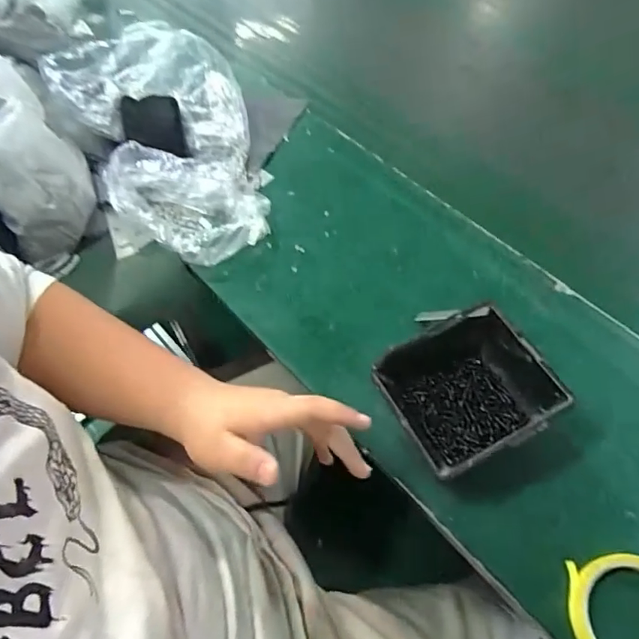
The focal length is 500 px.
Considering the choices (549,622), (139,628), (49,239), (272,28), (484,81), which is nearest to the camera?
(139,628)

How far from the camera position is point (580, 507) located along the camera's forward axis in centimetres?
42.3

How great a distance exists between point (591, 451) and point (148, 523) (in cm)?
38.4

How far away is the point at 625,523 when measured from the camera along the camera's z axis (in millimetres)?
415

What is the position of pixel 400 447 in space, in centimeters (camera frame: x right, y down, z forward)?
(7.3, 11.5, 44.6)

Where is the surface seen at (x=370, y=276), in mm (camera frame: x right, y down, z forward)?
(57, -48, 553)

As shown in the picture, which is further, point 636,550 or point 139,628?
point 636,550

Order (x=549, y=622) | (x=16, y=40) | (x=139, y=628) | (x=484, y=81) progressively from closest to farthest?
1. (x=139, y=628)
2. (x=549, y=622)
3. (x=16, y=40)
4. (x=484, y=81)

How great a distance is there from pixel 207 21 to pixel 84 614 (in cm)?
97.0

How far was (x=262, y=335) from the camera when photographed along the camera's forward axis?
20.60 inches

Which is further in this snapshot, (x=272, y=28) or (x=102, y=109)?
(x=272, y=28)

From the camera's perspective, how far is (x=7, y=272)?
1.346 feet

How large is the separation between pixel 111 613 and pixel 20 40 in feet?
2.151

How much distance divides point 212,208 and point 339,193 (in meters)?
0.160

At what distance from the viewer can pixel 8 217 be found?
0.518m

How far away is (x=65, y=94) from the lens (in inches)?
22.59

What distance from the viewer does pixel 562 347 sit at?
510 mm

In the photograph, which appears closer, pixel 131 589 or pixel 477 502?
pixel 131 589

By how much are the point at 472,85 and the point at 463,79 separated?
4.4 centimetres

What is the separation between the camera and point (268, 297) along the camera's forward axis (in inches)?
21.62

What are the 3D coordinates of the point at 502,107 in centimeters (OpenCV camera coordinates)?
(50.5, -58.4, 136.5)

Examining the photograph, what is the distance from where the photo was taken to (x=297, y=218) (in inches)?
24.12

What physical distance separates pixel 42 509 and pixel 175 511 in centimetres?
15.1
